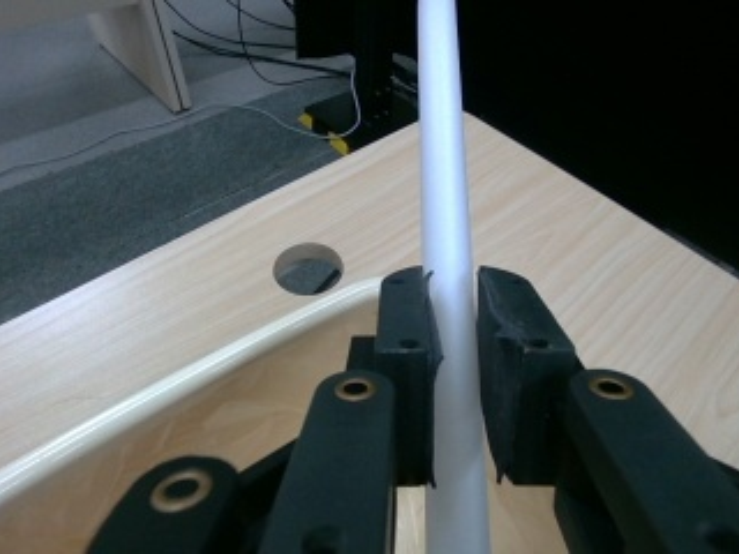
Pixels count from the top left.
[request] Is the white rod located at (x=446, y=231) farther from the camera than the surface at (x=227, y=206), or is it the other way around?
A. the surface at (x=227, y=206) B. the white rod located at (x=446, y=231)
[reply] A.
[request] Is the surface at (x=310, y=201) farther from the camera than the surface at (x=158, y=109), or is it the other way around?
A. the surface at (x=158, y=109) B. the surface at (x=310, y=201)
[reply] A.
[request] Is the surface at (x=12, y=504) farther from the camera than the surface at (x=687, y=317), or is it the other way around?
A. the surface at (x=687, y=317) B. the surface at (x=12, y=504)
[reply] A.
